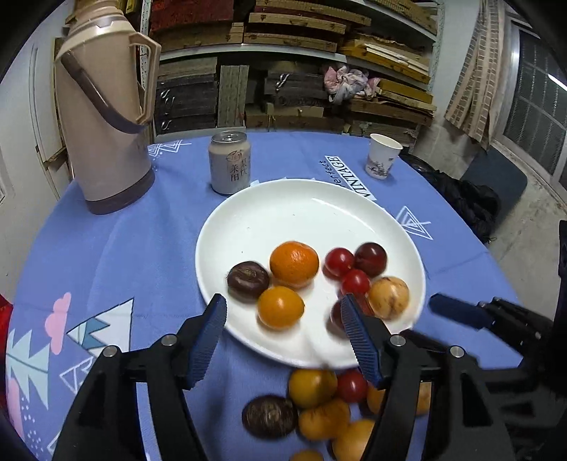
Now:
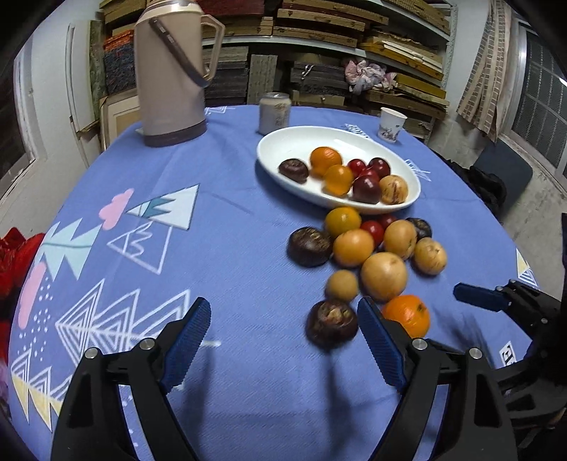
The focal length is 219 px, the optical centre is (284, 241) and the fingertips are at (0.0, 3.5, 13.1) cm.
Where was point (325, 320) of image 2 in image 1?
out of view
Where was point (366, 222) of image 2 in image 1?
[344, 378]
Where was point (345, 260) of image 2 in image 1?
[313, 437]
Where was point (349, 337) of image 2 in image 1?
out of view
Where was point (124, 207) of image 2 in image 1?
[65, 324]
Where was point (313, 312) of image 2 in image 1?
out of view
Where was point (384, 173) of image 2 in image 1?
[377, 268]
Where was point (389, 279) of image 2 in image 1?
out of view
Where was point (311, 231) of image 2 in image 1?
[269, 409]
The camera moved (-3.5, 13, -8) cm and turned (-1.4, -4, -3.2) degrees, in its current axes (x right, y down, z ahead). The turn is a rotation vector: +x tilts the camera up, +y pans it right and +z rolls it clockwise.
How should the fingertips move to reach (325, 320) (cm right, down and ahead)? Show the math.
In image 1: out of view, so can't triangulate
Estimated depth ≈ 15.2 cm
Right of the camera ≈ 3.0 cm
Down from the camera ≈ 5.9 cm
Offset = (right, down, depth) − fingertips = (3.0, 5.9, 15.2) − (0.0, 3.5, 13.1) = (3.0, 2.4, 2.1) cm
Between the fingers? no
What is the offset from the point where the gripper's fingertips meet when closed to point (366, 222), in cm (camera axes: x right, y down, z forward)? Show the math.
In image 1: (344, 378)
Lens distortion: too large to triangulate
Estimated depth ≈ 22.4 cm
Right of the camera ≈ 8.8 cm
Down from the camera ≈ -2.0 cm
Offset = (right, down, depth) − fingertips = (8.8, -2.0, 22.4) − (0.0, 3.5, 13.1) = (8.8, -5.5, 9.3) cm
Between the fingers? no
